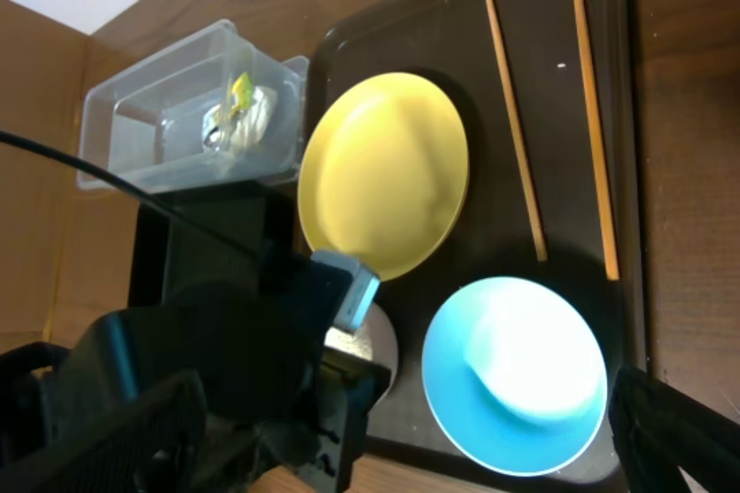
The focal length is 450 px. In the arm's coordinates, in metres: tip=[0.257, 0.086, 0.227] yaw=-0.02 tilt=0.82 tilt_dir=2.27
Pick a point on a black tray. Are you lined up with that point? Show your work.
Black tray: at (420, 36)
Going straight down, the gripper lands at: (596, 348)
Gap right in the image ≈ -0.138 m
Gap up in the image ≈ 0.264 m
Image right, in the arm's axes = (cos(yaw), sin(yaw)) = (cos(-0.02), sin(-0.02)) = (1.000, -0.020)
Image up, in the arm's axes = (-sin(yaw), cos(yaw)) = (0.020, 1.000)
Move = gap right × image right + gap up × image up = -0.138 × (1.000, -0.020) + 0.264 × (0.020, 1.000) = (-0.133, 0.267) m
New position = tip + move = (0.257, 0.086) + (-0.133, 0.267) = (0.124, 0.353) m
Distance to move = √((-0.133)² + 0.267²) = 0.298 m
Lined up (within 0.02 m)? 0.298 ≥ 0.02, so no
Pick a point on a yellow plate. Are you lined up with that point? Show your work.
Yellow plate: at (383, 175)
Going straight down, the gripper lands at: (596, 348)
Gap right in the image ≈ -0.180 m
Gap up in the image ≈ 0.142 m
Image right, in the arm's axes = (cos(yaw), sin(yaw)) = (cos(-0.02), sin(-0.02)) = (1.000, -0.020)
Image up, in the arm's axes = (-sin(yaw), cos(yaw)) = (0.020, 1.000)
Move = gap right × image right + gap up × image up = -0.180 × (1.000, -0.020) + 0.142 × (0.020, 1.000) = (-0.177, 0.146) m
New position = tip + move = (0.257, 0.086) + (-0.177, 0.146) = (0.080, 0.232) m
Distance to move = √((-0.177)² + 0.146²) = 0.229 m
Lined up (within 0.02 m)? 0.229 ≥ 0.02, so no
